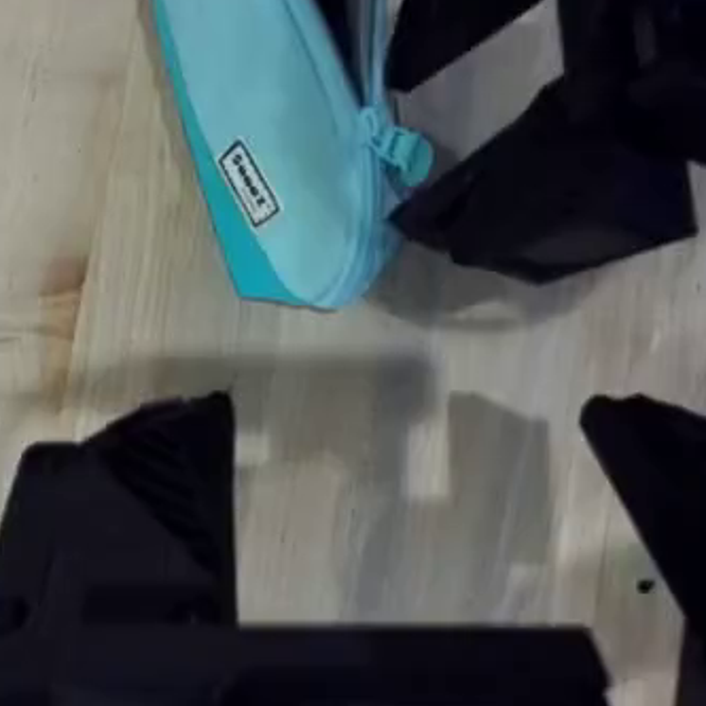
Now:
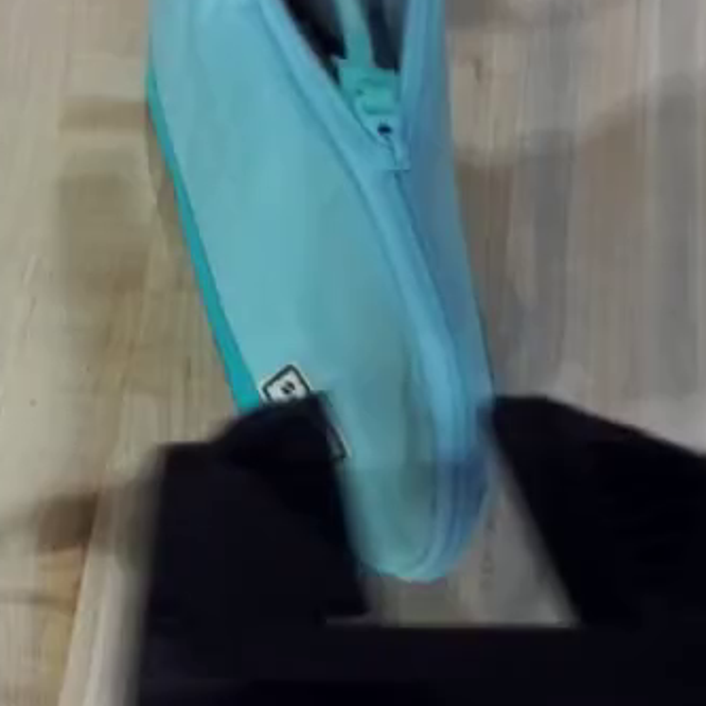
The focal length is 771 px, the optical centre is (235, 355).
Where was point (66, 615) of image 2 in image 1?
[66, 341]
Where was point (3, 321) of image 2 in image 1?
[8, 110]
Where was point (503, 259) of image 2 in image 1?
hidden
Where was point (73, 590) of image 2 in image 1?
[71, 323]
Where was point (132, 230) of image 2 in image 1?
[115, 35]
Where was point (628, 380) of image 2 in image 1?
hidden
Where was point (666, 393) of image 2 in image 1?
hidden
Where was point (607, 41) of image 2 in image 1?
out of view
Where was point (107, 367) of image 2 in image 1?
[95, 151]
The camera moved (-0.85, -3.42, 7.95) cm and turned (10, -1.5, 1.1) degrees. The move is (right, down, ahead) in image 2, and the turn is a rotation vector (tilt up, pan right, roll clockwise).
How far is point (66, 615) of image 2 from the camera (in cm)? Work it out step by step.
Match in image 1: (66, 341)
Lens distortion: small
Without the rotation = (66, 341) rotated by (-10, 1.5, -1.1) degrees = (86, 479)
Parallax in y = 479 − 615 = -136 px
Pixels from centre = 479 − 355 = 124 px
Depth = (focal length × move down − pixels from centre × move ahead) ÷ parallax = (771 × (-3.42) − 124 × 7.95) ÷ (-136) = (-2636.82 − 985.8) ÷ (-136) = -3622.62 ÷ (-136) = 26.6 cm
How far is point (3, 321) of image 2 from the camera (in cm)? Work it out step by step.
Match in image 1: (8, 110)
Lens distortion: small
Without the rotation = (8, 110) rotated by (-10, 1.5, -1.1) degrees = (35, 257)
Parallax in y = 257 − 321 = -64 px
Pixels from centre = 257 − 355 = -98 px
Depth = (focal length × move down − pixels from centre × move ahead) ÷ parallax = (771 × (-3.42) − (-98) × 7.95) ÷ (-64) = (-2636.82 − (-779.1)) ÷ (-64) = -1857.72 ÷ (-64) = 29.0 cm
